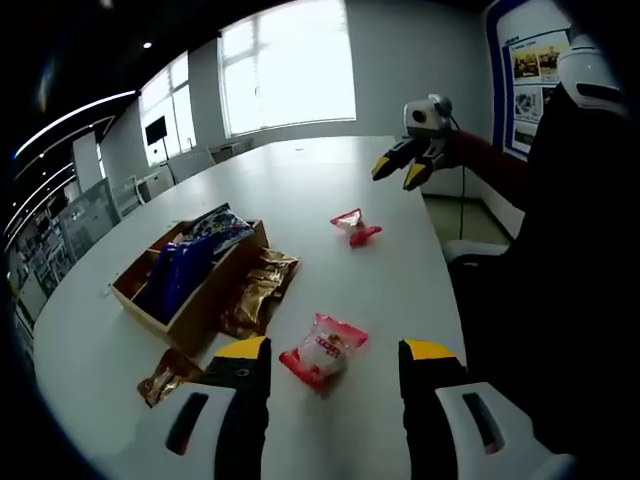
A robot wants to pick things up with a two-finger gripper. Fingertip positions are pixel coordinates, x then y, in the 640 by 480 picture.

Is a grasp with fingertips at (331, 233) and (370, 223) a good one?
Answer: Yes

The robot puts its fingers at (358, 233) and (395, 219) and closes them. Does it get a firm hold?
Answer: No

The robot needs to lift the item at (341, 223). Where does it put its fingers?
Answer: [[335, 235], [371, 224]]

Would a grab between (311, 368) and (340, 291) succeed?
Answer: No

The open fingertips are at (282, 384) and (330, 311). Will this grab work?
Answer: Yes

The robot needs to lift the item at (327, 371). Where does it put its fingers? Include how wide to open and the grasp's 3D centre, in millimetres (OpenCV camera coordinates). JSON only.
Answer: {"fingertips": [[298, 339], [358, 367]], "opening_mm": 60, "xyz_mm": [-4, 93, 159]}

